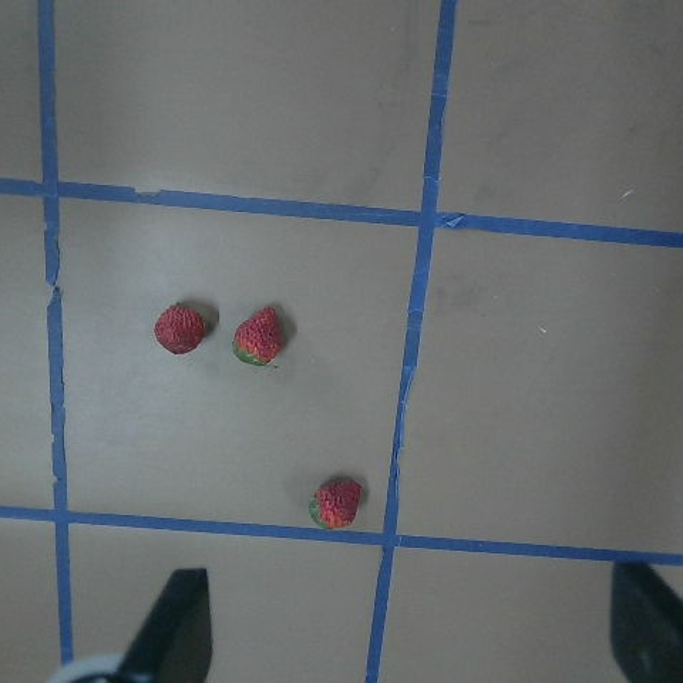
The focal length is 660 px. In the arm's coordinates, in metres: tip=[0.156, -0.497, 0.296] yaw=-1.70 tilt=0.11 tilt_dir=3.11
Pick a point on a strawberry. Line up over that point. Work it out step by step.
Strawberry: at (258, 342)
Where the gripper would land: (373, 337)
Gap right in the picture ≈ -0.075 m
Gap up in the picture ≈ 0.003 m
Picture right, in the arm's axes = (cos(yaw), sin(yaw)) = (cos(-1.70), sin(-1.70)) = (-0.129, -0.992)
Picture up, in the arm's axes = (-sin(yaw), cos(yaw)) = (0.992, -0.129)
Move = gap right * picture right + gap up * picture up = -0.075 * (-0.129, -0.992) + 0.003 * (0.992, -0.129) = (0.013, 0.074) m
Goal = tip + move = (0.156, -0.497) + (0.013, 0.074) = (0.169, -0.423) m
Distance to move = sqrt(0.013^2 + 0.074^2) = 0.075 m
Already lined up (within 0.02 m)? 0.075 >= 0.02, so no
